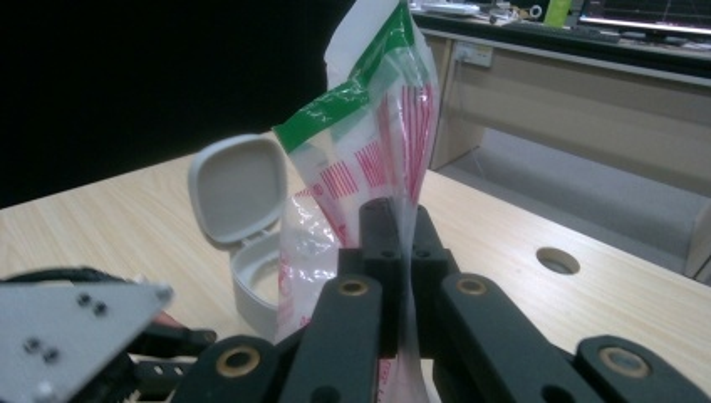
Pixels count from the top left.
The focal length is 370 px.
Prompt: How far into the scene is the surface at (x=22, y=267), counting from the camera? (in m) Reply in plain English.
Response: Estimated at 0.38 m.

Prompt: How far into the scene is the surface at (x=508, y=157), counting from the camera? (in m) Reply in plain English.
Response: Estimated at 2.37 m.

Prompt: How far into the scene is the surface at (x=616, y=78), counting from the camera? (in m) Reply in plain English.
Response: Estimated at 1.40 m.

